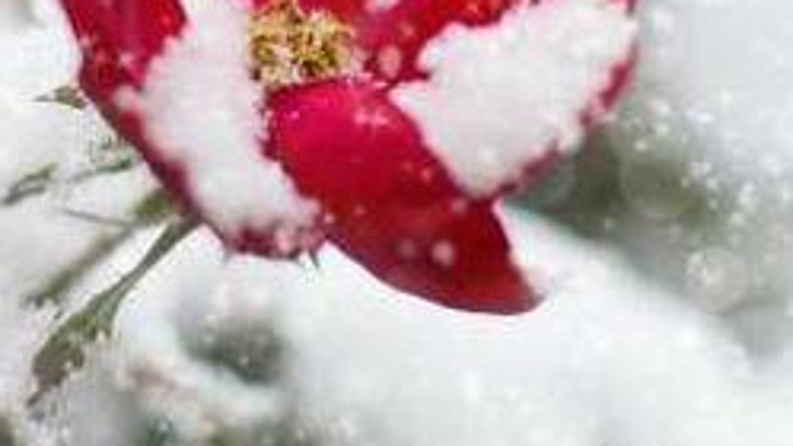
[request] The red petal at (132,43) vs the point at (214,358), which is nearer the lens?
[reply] red petal at (132,43)
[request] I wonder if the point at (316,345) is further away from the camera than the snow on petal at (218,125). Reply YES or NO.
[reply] YES.
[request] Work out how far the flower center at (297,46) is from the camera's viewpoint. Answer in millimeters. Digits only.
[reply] 369
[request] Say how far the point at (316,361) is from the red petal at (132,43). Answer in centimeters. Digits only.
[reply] 13
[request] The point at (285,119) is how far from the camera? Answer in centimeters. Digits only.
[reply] 35
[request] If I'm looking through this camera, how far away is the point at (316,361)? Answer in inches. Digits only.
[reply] 18
